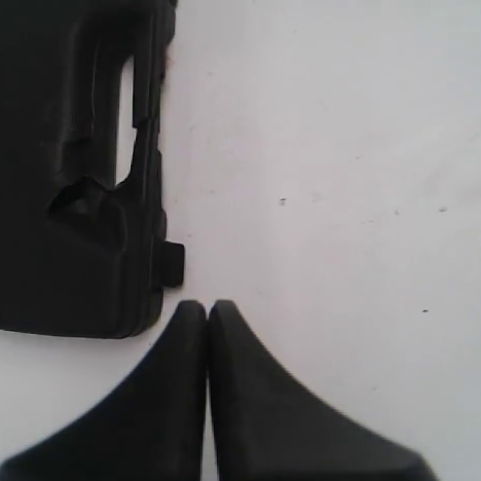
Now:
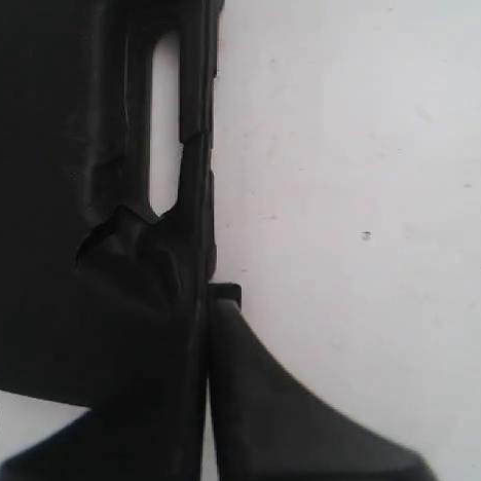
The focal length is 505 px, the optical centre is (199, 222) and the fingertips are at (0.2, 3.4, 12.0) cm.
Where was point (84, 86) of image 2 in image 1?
[59, 83]
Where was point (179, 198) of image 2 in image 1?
[131, 170]
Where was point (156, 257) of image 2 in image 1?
[111, 212]
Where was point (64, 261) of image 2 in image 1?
[38, 214]
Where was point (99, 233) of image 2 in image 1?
[68, 197]
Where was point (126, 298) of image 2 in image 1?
[87, 243]
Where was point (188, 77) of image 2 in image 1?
[139, 76]
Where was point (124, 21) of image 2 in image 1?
[93, 36]
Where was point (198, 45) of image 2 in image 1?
[147, 54]
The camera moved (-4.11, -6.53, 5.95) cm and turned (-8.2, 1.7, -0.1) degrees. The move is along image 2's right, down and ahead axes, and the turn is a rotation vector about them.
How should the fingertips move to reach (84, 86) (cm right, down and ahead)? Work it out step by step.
Same point in image 1: (59, 83)
Lens distortion: small
Without the rotation = (59, 83) rotated by (8.2, -1.7, 0.1) degrees = (35, 0)
Parallax in y = 0 - 86 = -86 px
Pixels from centre = 0 - 222 = -222 px
Depth = (focal length · move down - pixels from centre · move ahead) / parallax = (505 · (-6.53) - (-222) · 5.95) / (-86) = (-3297.65 - (-1320.9)) / (-86) = -1976.75 / (-86) = 23.0 cm
Right of the camera = (x - centre x) · depth / focal length = (84 - 199) · 23.0 / 505 = -5.2 cm
Down from the camera = (y - centre y) · depth / focal length = (86 - 222) · 23.0 / 505 = -6.2 cm
Offset = (right, down, depth) - fingertips = (-5.2, -6.2, 23.0) - (0.2, 3.4, 12.0) = (-5.4, -9.6, 11.0) cm
Would closing now pinch that exact spot? no
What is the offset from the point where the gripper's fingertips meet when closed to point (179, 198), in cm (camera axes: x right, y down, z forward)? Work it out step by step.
Same point in image 1: (131, 170)
Lens distortion: small
Without the rotation = (131, 170) rotated by (8.2, -1.7, 0.1) degrees = (114, 95)
Parallax in y = 95 - 198 = -103 px
Pixels from centre = 95 - 222 = -127 px
Depth = (focal length · move down - pixels from centre · move ahead) / parallax = (505 · (-6.53) - (-127) · 5.95) / (-103) = (-3297.65 - (-755.65)) / (-103) = -2542 / (-103) = 24.7 cm
Right of the camera = (x - centre x) · depth / focal length = (179 - 199) · 24.7 / 505 = -1.0 cm
Down from the camera = (y - centre y) · depth / focal length = (198 - 222) · 24.7 / 505 = -1.2 cm
Offset = (right, down, depth) - fingertips = (-1.0, -1.2, 24.7) - (0.2, 3.4, 12.0) = (-1.2, -4.6, 12.7) cm
Would closing now pinch that exact spot? no
